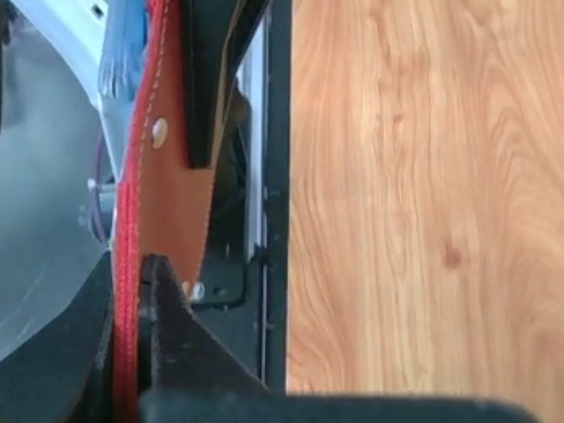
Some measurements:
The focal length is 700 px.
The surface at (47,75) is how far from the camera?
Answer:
~70.2 centimetres
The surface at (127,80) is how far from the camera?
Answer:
~14.1 centimetres
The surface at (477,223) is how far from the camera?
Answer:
~52.0 centimetres
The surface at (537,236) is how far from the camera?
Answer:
~50.6 centimetres
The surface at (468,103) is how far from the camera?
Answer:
~57.5 centimetres
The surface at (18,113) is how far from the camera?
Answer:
~68.2 centimetres
